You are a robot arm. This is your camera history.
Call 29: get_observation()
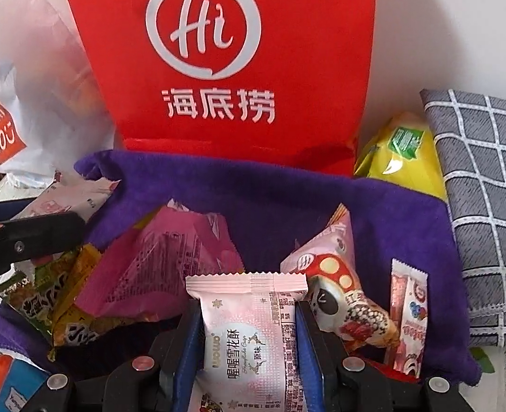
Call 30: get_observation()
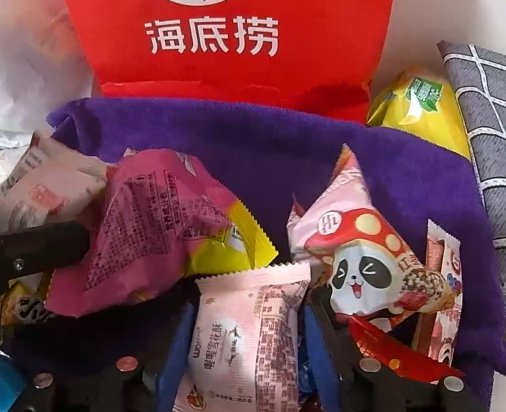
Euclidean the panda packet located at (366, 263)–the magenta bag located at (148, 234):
9.0 cm
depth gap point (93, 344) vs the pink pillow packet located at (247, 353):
3.4 cm
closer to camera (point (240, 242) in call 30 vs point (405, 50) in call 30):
point (240, 242) in call 30
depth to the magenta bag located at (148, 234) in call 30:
11.9 cm
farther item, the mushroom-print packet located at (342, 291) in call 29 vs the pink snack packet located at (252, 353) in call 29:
the mushroom-print packet
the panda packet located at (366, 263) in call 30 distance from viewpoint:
10.5 cm
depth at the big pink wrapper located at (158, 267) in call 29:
15.4 cm
